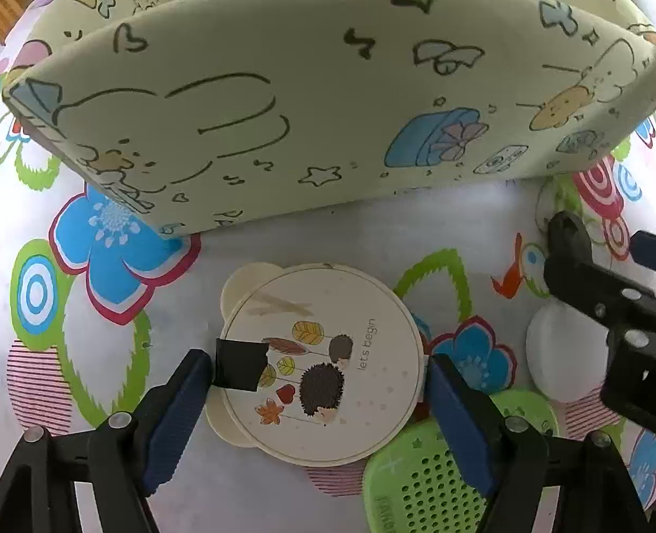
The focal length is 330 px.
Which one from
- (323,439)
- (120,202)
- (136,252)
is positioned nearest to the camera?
(120,202)

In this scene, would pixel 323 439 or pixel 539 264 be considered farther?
pixel 539 264

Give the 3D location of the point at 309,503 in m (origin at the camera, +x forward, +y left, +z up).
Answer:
(0.108, 0.007, -0.097)

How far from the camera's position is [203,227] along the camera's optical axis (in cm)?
11.7

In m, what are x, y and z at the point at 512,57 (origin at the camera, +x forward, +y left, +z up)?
(0.051, -0.040, 0.044)

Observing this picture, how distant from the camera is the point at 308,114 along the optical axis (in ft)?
0.214

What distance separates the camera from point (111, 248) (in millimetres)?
125

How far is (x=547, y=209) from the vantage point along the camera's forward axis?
5.42 inches

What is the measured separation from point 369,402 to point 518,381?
0.070 meters

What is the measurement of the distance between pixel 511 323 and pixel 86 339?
190 mm

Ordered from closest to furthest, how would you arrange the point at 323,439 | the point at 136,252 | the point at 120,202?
1. the point at 120,202
2. the point at 323,439
3. the point at 136,252

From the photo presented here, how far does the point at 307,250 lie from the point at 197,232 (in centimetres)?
4.7

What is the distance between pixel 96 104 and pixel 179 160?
0.091 feet

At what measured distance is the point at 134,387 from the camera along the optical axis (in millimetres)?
115

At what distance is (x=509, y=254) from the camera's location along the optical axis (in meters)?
0.132

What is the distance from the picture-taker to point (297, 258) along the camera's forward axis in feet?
0.418

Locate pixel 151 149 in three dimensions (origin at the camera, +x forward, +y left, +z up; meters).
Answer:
(0.063, 0.039, 0.027)

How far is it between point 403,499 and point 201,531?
0.294 ft

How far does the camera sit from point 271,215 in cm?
12.1

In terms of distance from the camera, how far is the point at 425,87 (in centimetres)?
6.1

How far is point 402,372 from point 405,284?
0.115 feet

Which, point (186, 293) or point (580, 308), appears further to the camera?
point (186, 293)
